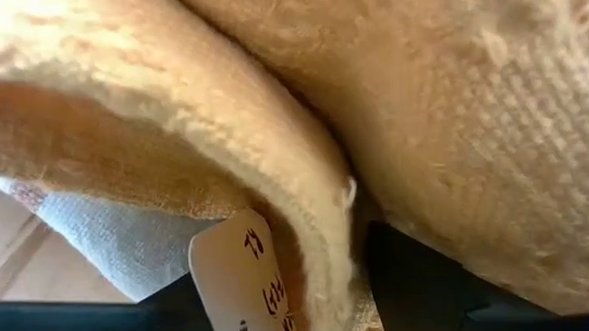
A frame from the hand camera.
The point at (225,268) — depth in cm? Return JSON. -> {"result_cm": 6.8}
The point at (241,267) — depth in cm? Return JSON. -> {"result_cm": 7.2}
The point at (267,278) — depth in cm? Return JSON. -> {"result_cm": 7.9}
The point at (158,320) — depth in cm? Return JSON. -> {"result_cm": 3.4}
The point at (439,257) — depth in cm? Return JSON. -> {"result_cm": 7.7}
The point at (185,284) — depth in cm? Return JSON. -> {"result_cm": 6.4}
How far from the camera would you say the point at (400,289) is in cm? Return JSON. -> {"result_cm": 7.9}
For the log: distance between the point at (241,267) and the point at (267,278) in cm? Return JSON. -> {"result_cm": 1.0}
